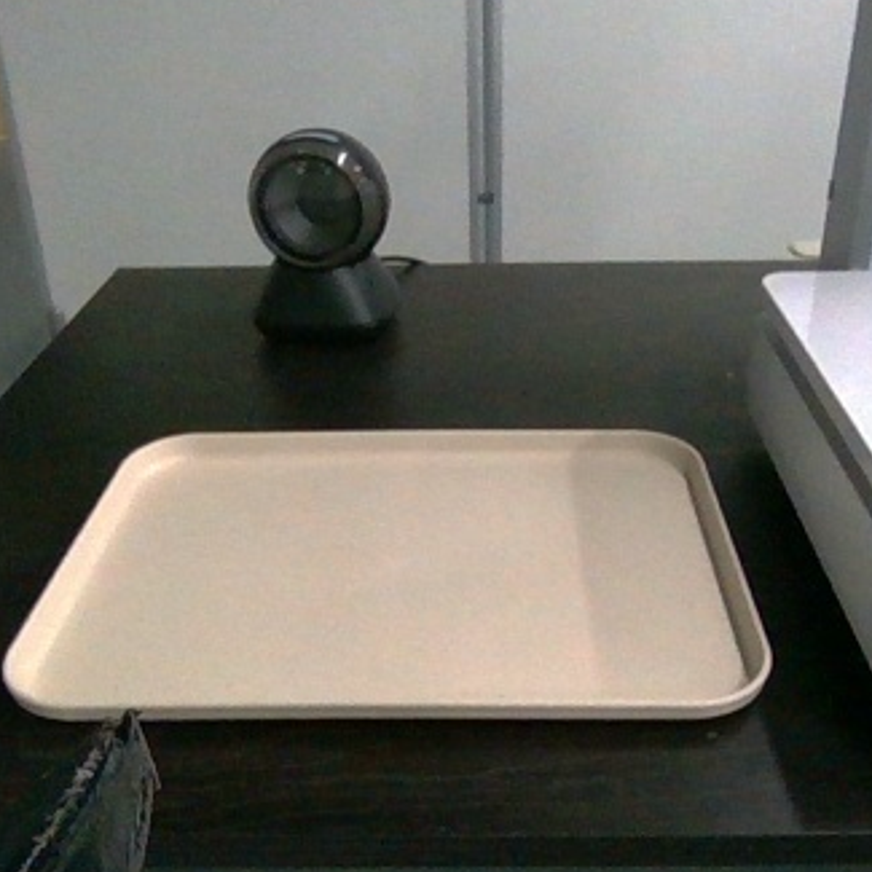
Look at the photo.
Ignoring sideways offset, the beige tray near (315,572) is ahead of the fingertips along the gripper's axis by 34 cm.
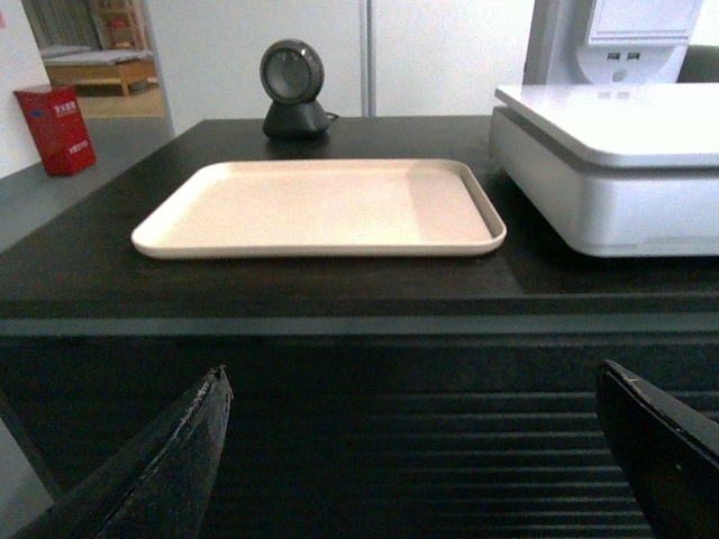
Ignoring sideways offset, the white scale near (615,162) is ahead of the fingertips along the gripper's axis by 21 cm.
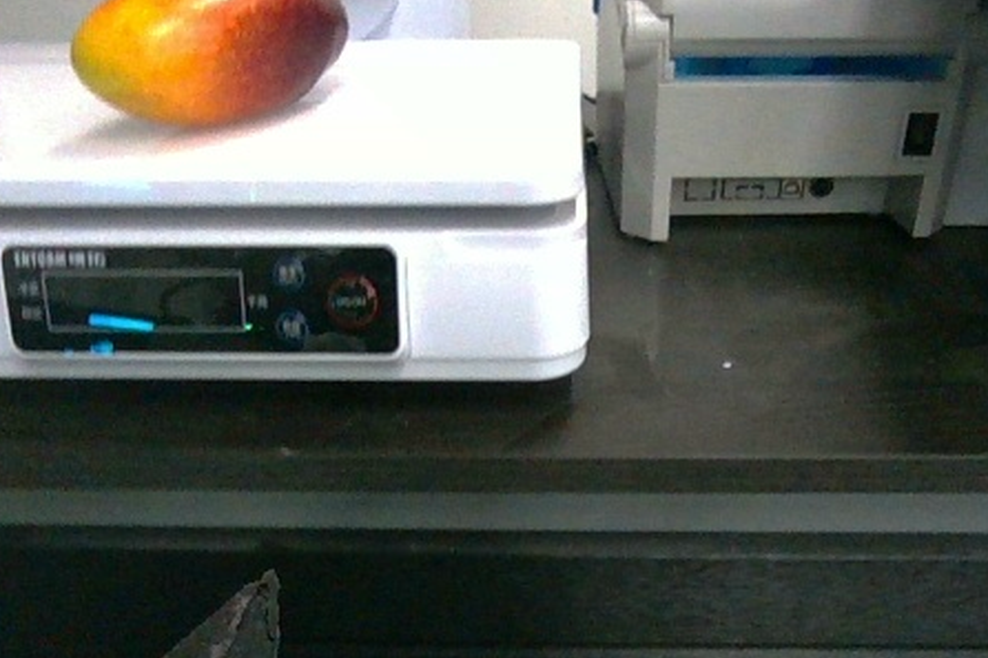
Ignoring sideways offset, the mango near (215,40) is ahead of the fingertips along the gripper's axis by 26 cm.
